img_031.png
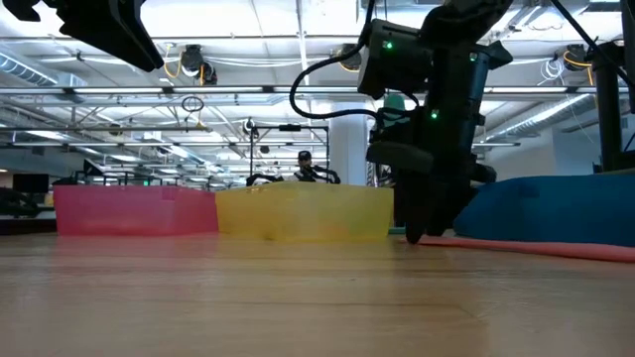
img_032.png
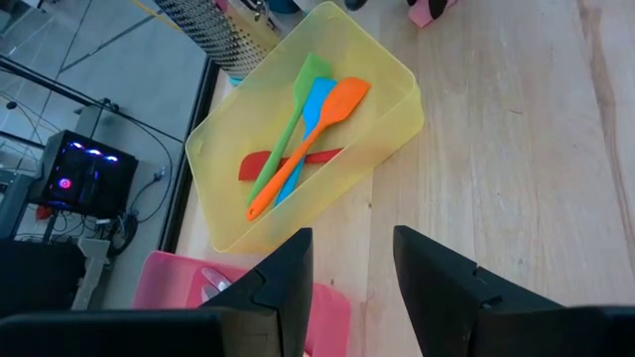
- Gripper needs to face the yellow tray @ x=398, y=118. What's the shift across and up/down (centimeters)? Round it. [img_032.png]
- Right by 6 cm, up by 1 cm.
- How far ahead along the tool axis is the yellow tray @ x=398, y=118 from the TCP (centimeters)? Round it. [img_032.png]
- 19 cm.
